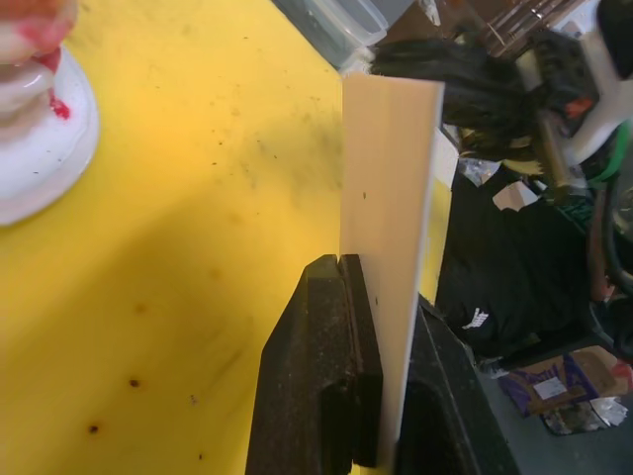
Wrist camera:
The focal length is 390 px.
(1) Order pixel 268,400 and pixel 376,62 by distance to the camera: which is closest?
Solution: pixel 268,400
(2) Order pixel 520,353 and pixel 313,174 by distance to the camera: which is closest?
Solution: pixel 313,174
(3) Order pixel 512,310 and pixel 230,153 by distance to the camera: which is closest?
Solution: pixel 230,153
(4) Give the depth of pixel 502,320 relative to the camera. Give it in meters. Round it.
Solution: 0.93
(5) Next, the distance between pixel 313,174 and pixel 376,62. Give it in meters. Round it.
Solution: 0.10
